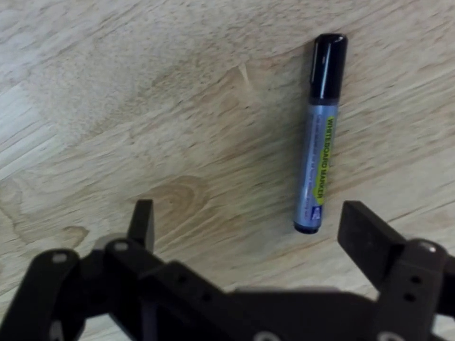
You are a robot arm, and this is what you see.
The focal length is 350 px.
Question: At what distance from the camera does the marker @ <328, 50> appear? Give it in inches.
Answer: approximately 7.7 in

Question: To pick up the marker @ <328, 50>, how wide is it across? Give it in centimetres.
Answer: approximately 1.7 cm

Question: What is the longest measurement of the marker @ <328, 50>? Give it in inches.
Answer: approximately 5.0 in

